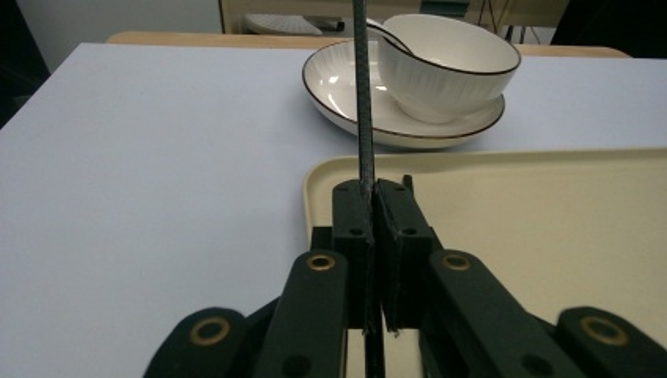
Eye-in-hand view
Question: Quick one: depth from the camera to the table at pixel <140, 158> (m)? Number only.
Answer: 0.249

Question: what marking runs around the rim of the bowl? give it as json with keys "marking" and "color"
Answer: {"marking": "thin line", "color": "dark brown"}

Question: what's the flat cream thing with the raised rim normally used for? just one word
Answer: carrying

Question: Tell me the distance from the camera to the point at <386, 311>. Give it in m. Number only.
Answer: 0.080

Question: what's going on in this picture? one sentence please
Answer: a black gripper holds a thin, dark upright stick over a white table with a cream tray and some white dishes on it.

